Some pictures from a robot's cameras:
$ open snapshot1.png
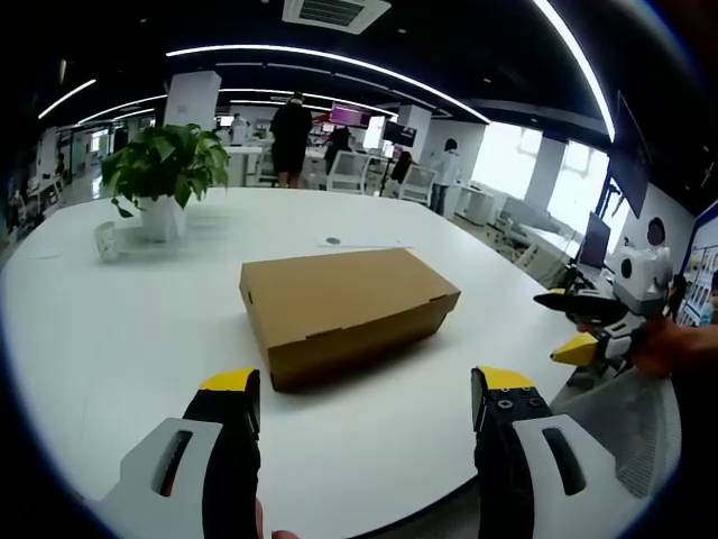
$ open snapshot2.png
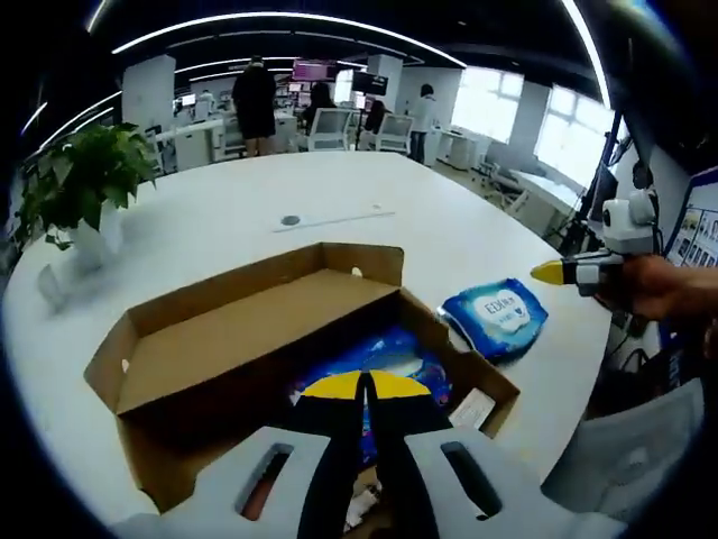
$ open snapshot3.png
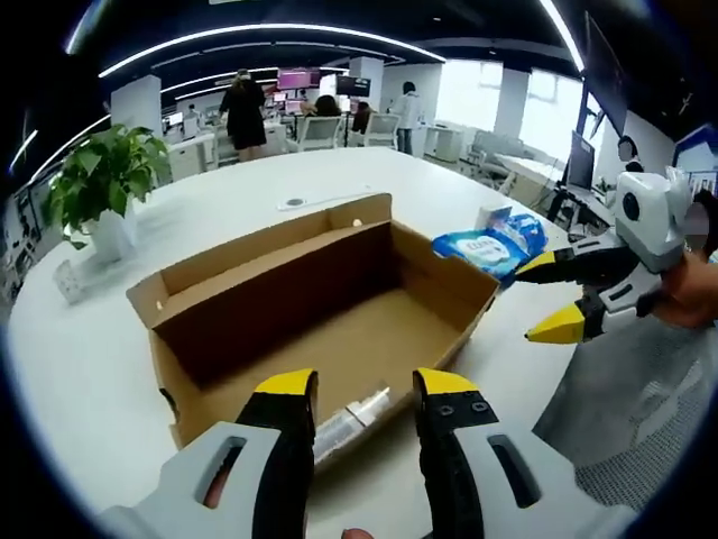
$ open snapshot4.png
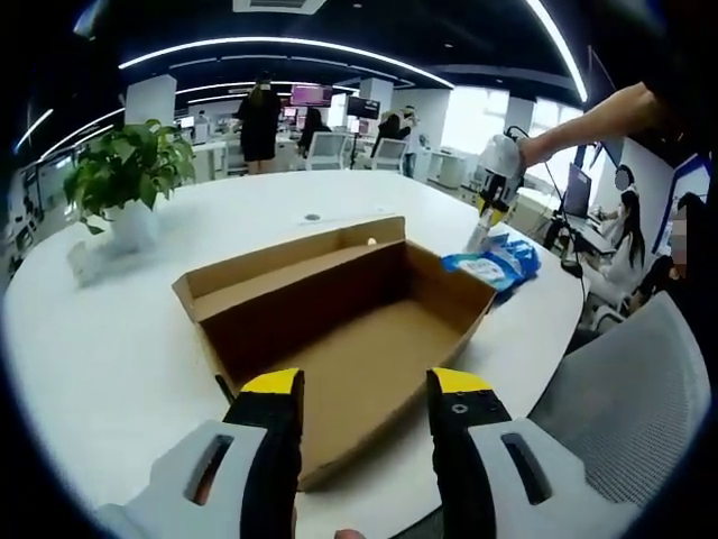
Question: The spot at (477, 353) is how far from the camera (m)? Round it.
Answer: 0.3 meters

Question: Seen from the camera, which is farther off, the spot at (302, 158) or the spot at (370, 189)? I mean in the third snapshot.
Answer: the spot at (302, 158)

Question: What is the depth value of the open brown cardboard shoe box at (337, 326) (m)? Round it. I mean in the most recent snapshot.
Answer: 0.3 meters

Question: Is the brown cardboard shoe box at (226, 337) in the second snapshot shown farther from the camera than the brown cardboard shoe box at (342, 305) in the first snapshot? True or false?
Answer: false

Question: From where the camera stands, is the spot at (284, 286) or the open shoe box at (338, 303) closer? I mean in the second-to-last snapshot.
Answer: the spot at (284, 286)

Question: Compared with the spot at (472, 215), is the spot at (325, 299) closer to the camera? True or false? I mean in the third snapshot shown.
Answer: true

